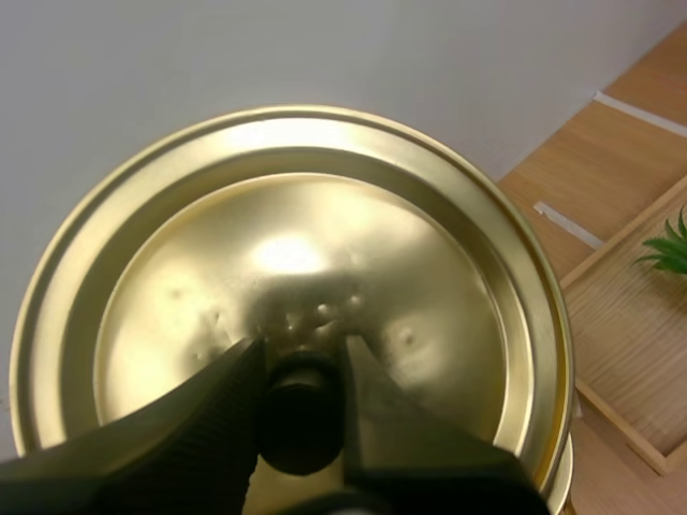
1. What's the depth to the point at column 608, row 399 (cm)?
~35.9 cm.
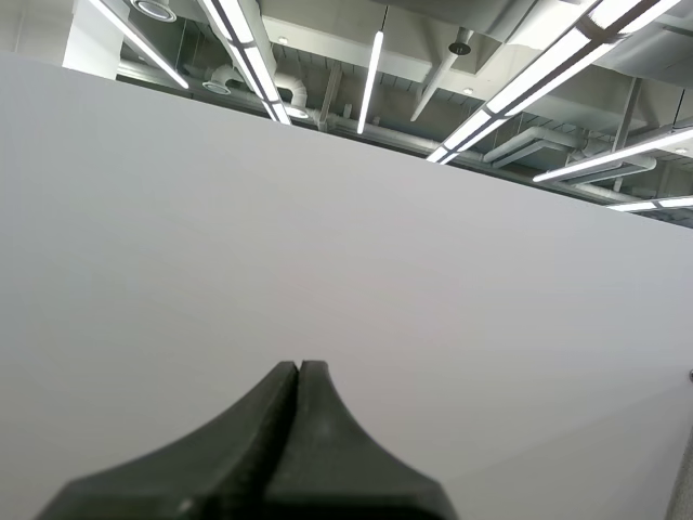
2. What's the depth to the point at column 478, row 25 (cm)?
~231.3 cm.
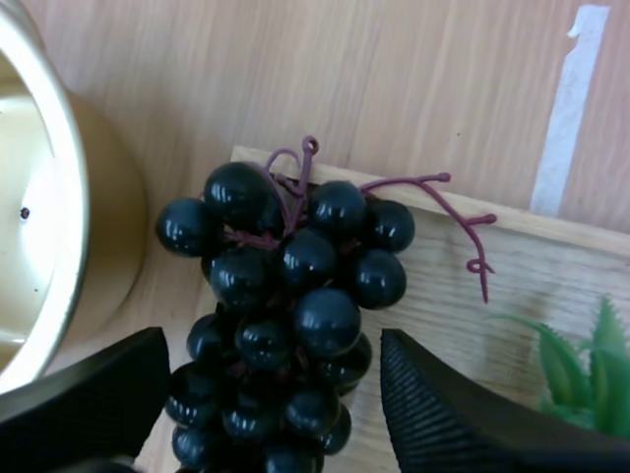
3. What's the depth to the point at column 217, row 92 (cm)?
~17.9 cm.
